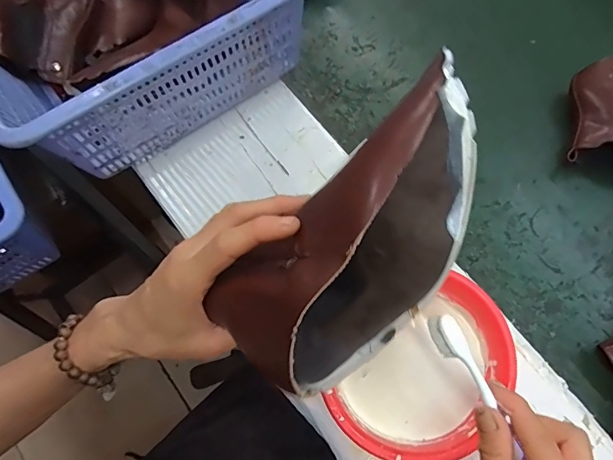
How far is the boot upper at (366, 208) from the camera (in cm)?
28.4
